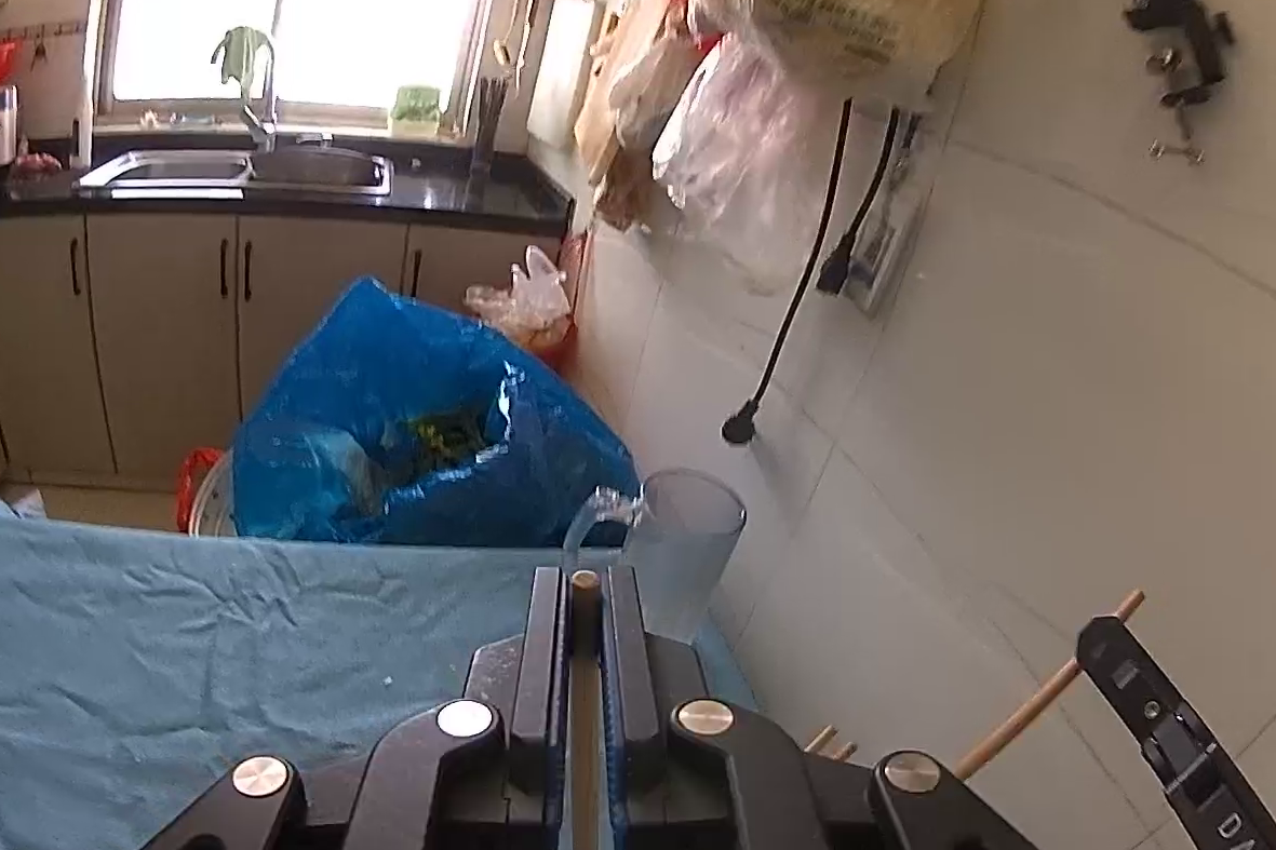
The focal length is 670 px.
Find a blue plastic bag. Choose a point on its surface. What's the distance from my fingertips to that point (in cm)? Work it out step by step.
Where the fingertips would meet: at (583, 588), depth ≈ 13.1 cm
Blue plastic bag: at (330, 455), depth ≈ 73.9 cm
Forward = object depth − fingertip depth = 73.9 − 13.1 = 60.8 cm
Right of the fingertips ≈ -29.8 cm
Down from the fingertips ≈ 1.2 cm
Total distance = √(forward² + right² + down²) = √(60.8² + (-29.8)² + 1.2²) = 67.7 cm
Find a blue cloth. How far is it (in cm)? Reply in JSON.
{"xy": [78, 679], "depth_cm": 34.8}
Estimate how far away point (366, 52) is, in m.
1.63
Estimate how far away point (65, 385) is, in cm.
124.2
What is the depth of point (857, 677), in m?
0.54
